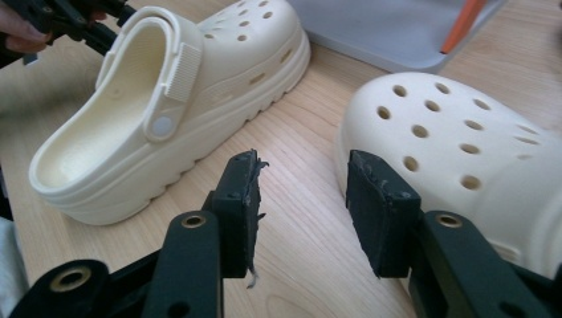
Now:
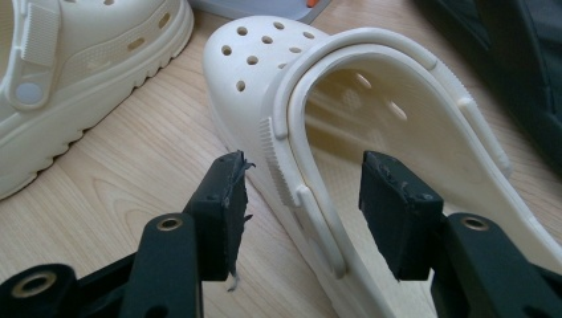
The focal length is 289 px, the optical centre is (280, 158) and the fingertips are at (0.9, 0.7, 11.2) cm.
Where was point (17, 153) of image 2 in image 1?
[140, 180]
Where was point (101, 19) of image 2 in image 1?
[234, 55]
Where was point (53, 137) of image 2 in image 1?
[171, 166]
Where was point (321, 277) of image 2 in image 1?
out of view
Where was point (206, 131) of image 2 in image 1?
[324, 183]
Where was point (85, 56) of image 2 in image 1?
[213, 90]
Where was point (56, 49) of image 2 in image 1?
[193, 86]
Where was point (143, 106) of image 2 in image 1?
[255, 142]
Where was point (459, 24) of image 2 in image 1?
out of view
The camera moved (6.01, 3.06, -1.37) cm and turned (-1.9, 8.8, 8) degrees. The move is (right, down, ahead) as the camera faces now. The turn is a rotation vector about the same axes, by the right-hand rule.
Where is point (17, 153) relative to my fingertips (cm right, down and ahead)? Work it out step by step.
Match in image 1: (140, 180)
Lens distortion: small
With the camera's turn undone = (140, 180) rotated by (1.9, -8.8, -8) degrees = (85, 196)
Parallax in x = 85 − 17 = 68 px
Pixels from centre = 85 − 280 = -195 px
Depth = (focal length × move right − pixels from centre × move ahead) / parallax = (289 × 6.01 − (-195) × (-1.37)) / 68 = (1736.89 − 267.15) / 68 = 1469.74 / 68 = 21.6 cm
Right of the camera = (x − centre x) × depth / focal length = (17 − 280) × 21.6 / 289 = -19.7 cm
Down from the camera = (y − centre y) × depth / focal length = (153 − 158) × 21.6 / 289 = -0.4 cm
From the fingertips = (right, down, depth) − fingertips = (-19.7, -0.4, 21.6) − (0.9, 0.7, 11.2) = (-20.6, -1.1, 10.4) cm
If I closed now, would that point be between the fingertips? no
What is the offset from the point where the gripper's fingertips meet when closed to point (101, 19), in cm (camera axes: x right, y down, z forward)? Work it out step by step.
Match in image 1: (234, 55)
Lens distortion: small
With the camera's turn undone = (234, 55) rotated by (1.9, -8.8, -8) degrees = (171, 51)
Parallax in x = 171 − 101 = 70 px
Pixels from centre = 171 − 280 = -109 px
Depth = (focal length × move right − pixels from centre × move ahead) / parallax = (289 × 6.01 − (-109) × (-1.37)) / 70 = (1736.89 − 149.33) / 70 = 1587.56 / 70 = 22.7 cm
Right of the camera ≈ -14.2 cm
Down from the camera ≈ -11.1 cm
From the fingertips = (right, down, depth) − fingertips = (-14.2, -11.1, 22.7) − (0.9, 0.7, 11.2) = (-15.1, -11.8, 11.5) cm
If I closed now, would that point be between the fingertips? no
